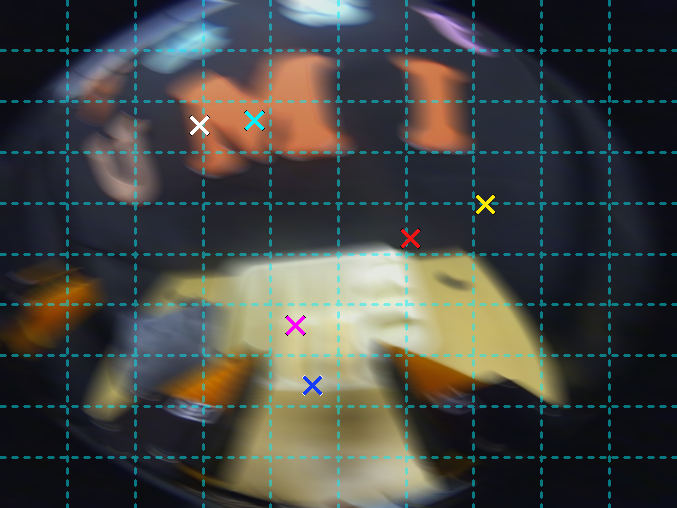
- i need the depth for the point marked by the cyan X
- 37.2 centimetres
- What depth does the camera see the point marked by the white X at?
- 35.7 centimetres
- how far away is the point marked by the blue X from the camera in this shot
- 34.8 centimetres
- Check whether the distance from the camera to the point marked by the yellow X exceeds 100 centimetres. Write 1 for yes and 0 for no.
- 0
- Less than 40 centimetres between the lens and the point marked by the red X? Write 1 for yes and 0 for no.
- 0
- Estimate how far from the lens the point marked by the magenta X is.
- 49.0 centimetres
